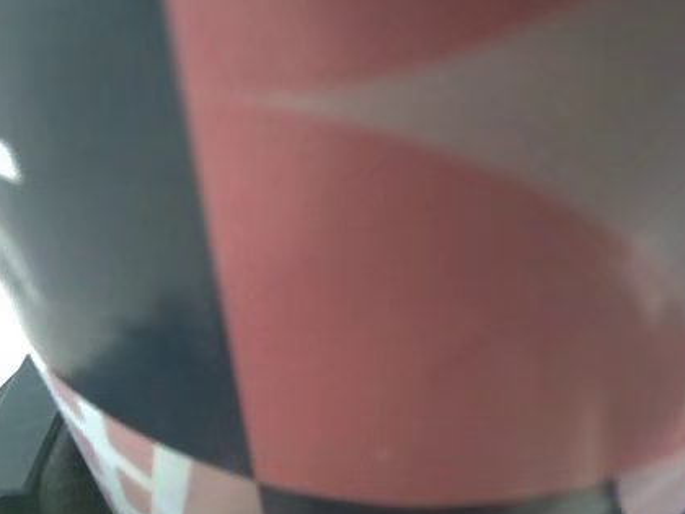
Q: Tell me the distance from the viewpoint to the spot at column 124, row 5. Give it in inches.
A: Estimated at 1.5 in.
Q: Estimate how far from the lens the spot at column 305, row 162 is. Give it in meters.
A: Roughly 0.042 m from the viewpoint.
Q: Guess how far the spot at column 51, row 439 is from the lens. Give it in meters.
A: The spot at column 51, row 439 sits about 0.061 m away.
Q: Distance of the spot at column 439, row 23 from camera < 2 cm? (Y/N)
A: N
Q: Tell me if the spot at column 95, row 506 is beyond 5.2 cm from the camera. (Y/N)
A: Y
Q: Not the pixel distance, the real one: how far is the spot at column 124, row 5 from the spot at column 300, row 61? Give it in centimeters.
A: Estimated: 1.1 cm.
